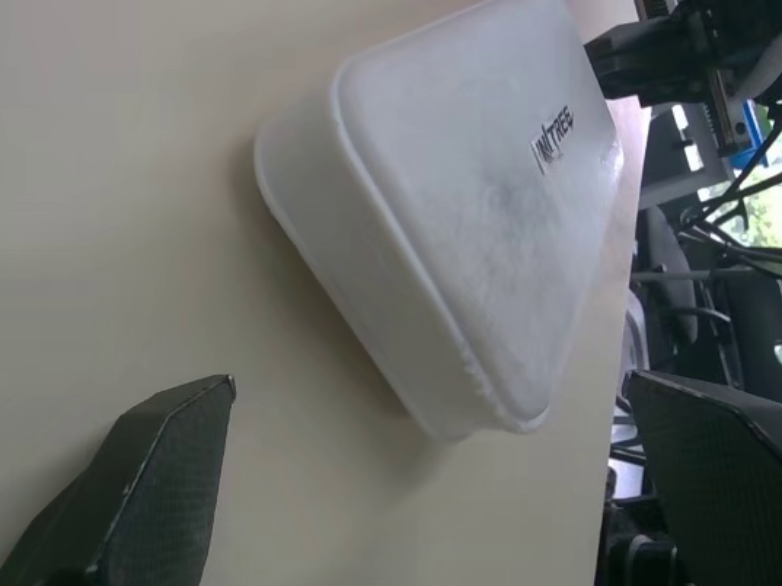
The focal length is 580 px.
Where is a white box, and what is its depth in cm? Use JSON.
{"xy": [441, 182], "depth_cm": 10.9}
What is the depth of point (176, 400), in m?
0.08
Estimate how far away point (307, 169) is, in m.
0.10
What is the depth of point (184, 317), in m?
0.10
